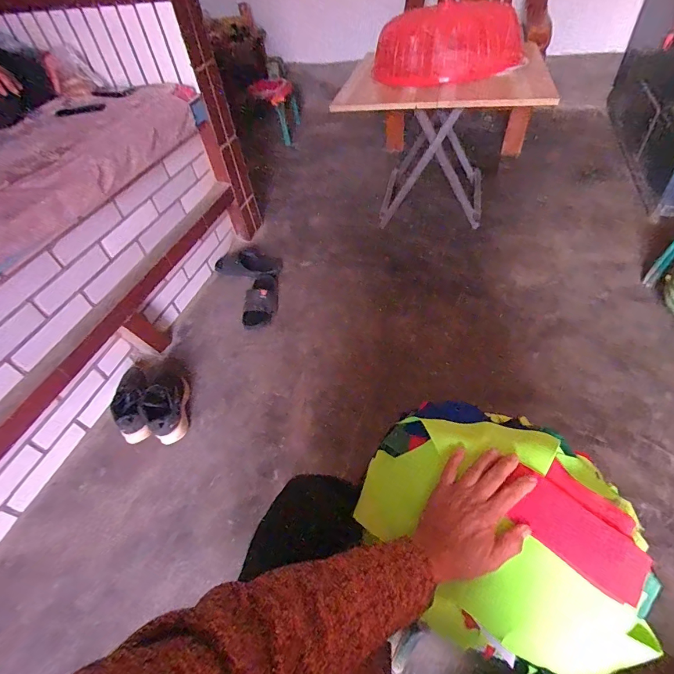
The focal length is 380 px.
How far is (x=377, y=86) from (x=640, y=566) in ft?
5.174

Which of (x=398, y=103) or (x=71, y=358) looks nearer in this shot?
(x=71, y=358)

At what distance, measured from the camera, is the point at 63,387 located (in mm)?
996

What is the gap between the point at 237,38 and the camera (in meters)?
2.109

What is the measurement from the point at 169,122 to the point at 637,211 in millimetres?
1775

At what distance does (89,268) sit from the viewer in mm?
1060

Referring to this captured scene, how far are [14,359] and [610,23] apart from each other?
9.587 feet

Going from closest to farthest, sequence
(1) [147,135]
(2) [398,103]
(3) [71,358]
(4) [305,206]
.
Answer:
(3) [71,358], (1) [147,135], (2) [398,103], (4) [305,206]

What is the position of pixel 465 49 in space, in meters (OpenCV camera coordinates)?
(0.394, -0.885, 1.181)

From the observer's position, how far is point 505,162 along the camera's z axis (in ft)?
6.696

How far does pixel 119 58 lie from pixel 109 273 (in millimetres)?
761

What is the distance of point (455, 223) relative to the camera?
5.122 feet

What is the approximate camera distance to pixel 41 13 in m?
1.227

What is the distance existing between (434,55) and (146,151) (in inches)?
36.34

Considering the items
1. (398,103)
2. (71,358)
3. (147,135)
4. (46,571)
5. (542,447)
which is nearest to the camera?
(542,447)

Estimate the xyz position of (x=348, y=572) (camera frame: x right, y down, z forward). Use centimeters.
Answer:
(1.1, 23.7, 38.6)

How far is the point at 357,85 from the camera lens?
1.431 meters

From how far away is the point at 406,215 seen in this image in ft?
5.092

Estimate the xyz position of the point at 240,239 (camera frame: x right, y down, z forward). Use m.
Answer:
(-0.423, -0.431, 1.690)

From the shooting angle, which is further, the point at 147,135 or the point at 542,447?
the point at 147,135

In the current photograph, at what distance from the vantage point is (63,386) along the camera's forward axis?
3.261 feet

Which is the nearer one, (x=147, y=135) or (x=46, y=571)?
(x=46, y=571)
